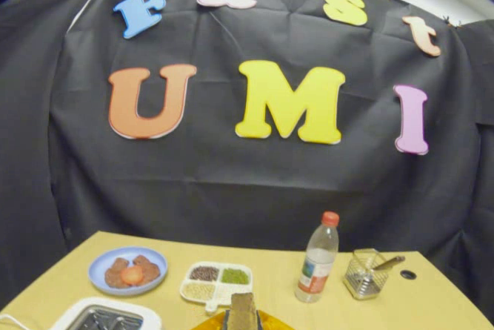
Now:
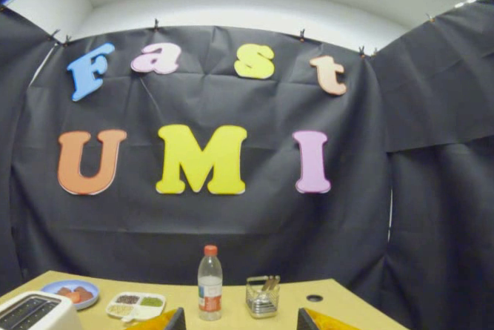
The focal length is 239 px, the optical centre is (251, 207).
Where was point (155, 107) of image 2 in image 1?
[232, 41]
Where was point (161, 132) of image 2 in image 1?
[242, 67]
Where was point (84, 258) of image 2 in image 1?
[141, 213]
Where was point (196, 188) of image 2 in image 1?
[285, 133]
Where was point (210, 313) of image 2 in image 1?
[312, 294]
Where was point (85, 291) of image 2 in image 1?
[148, 262]
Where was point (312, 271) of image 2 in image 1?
[396, 238]
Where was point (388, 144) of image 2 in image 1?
[479, 116]
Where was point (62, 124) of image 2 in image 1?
[112, 63]
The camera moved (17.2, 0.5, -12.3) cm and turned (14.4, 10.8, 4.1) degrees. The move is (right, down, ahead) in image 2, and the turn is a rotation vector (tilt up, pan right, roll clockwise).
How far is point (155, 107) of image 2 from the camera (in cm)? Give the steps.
Match in image 1: (232, 41)
Lens distortion: too large to triangulate
Depth ≈ 85.4 cm
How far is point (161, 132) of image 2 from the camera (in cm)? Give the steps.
Match in image 1: (242, 67)
Lens distortion: too large to triangulate
Depth ≈ 86.4 cm
